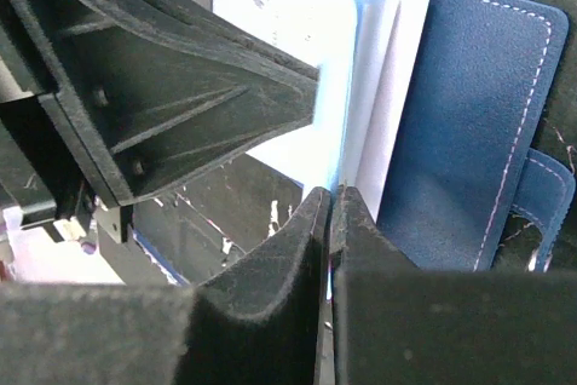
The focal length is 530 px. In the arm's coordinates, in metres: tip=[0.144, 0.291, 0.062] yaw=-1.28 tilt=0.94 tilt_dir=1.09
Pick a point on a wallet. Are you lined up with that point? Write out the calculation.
Wallet: pixel (469, 176)
Where the gripper would land if lowered straight down: (426, 161)
Gap right in the picture ≈ 0.017 m
Gap up in the picture ≈ -0.001 m
Picture right, in the arm's axes = (cos(yaw), sin(yaw)) = (cos(-1.28), sin(-1.28)) = (0.287, -0.958)
Picture up, in the arm's axes = (-sin(yaw), cos(yaw)) = (0.958, 0.287)
Move = gap right · picture right + gap up · picture up = 0.017 · (0.287, -0.958) + (-0.001) · (0.958, 0.287) = (0.004, -0.017) m
New position = tip + move = (0.144, 0.291) + (0.004, -0.017) = (0.148, 0.274) m
Distance to move = √(0.004² + (-0.017)²) = 0.017 m
Lined up (within 0.02 m)? 0.017 < 0.02, so yes
